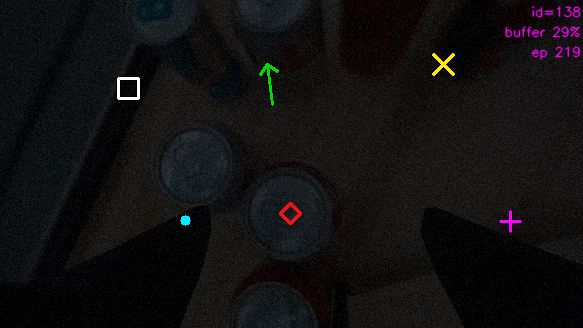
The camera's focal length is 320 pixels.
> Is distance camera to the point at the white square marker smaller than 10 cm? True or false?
false
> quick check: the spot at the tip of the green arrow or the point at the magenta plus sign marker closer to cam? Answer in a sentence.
The spot at the tip of the green arrow is closest.
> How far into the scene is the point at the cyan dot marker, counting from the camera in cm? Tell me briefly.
Depth: 9.0 cm.
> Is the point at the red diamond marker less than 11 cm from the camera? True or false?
false
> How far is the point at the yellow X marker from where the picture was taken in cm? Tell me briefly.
About 29.8 cm.
